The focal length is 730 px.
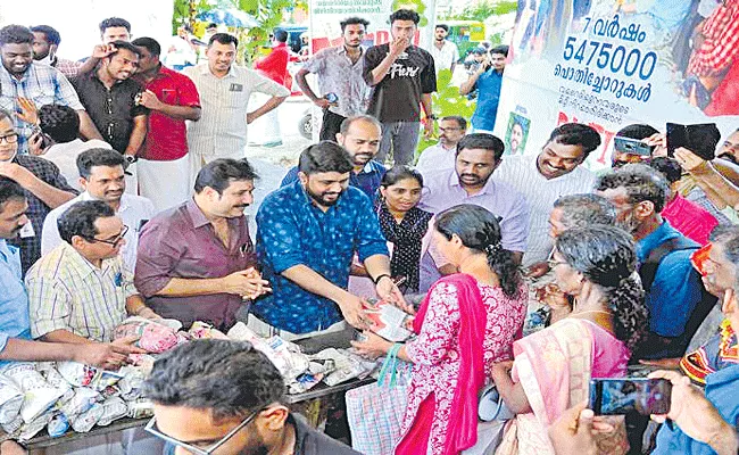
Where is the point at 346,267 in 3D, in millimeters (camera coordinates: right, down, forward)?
(-103, 179, 3221)

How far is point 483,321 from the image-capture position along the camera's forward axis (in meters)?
2.43

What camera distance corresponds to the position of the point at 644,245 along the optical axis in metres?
3.00

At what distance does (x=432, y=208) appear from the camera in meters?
3.69

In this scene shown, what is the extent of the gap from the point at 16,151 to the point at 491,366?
2624mm

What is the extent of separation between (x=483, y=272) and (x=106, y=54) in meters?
3.26

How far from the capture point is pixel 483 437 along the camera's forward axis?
2.60 m

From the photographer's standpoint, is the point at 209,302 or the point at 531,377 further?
the point at 209,302

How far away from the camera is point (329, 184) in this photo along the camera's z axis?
9.98 ft

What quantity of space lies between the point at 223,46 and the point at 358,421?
356 cm

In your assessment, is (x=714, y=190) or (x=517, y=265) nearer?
(x=517, y=265)

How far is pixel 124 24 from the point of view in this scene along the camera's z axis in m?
5.04

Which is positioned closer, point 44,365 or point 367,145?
point 44,365

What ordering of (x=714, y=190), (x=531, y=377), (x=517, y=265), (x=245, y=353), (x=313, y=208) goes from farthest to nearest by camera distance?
(x=714, y=190)
(x=313, y=208)
(x=517, y=265)
(x=531, y=377)
(x=245, y=353)

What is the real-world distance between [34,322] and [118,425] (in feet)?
1.53

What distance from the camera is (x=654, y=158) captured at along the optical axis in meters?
3.78

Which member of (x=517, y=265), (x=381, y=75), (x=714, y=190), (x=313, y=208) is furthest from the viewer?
(x=381, y=75)

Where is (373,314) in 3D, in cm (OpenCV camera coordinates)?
(2, 34, 288)

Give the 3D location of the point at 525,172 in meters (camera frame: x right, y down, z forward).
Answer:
(0.86, -0.30, 3.99)

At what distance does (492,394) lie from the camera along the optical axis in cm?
250

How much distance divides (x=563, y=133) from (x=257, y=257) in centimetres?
177

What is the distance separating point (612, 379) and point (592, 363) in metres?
0.36

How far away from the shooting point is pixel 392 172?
141 inches
